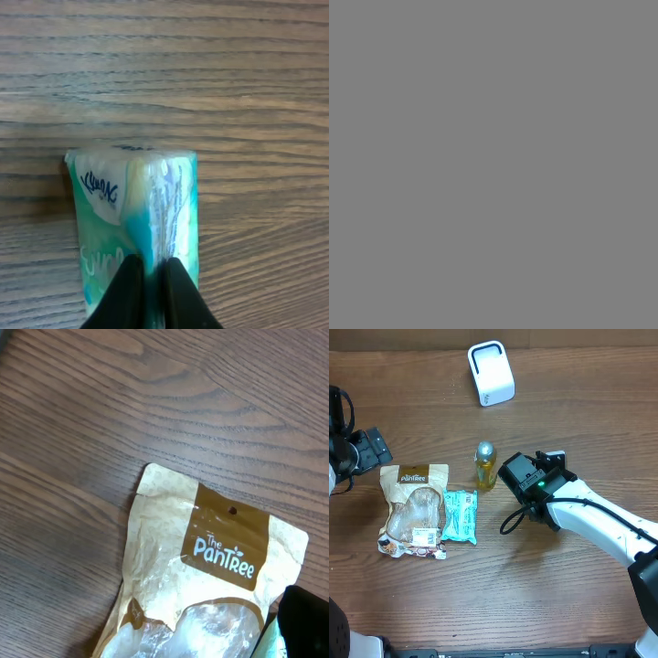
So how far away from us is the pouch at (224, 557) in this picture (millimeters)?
216

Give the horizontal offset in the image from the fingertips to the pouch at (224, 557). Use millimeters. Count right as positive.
67

